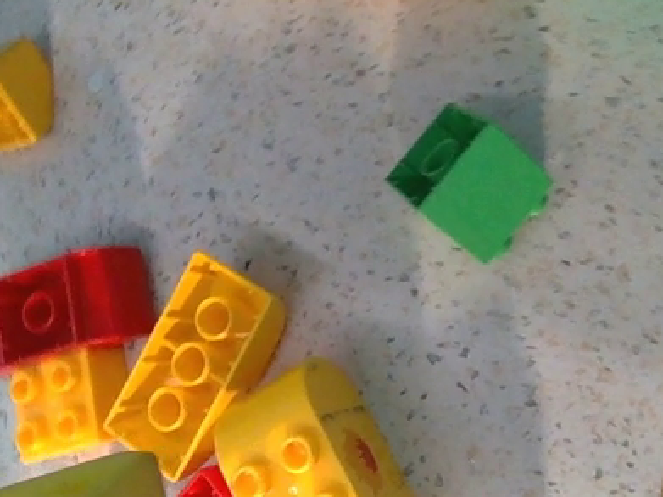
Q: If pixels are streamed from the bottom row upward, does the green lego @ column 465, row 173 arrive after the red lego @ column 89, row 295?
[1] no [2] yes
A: 2
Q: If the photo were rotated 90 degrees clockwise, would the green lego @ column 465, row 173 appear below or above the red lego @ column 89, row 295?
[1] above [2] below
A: 2
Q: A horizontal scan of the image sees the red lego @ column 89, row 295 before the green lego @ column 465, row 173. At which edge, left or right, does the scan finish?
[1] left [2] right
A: 2
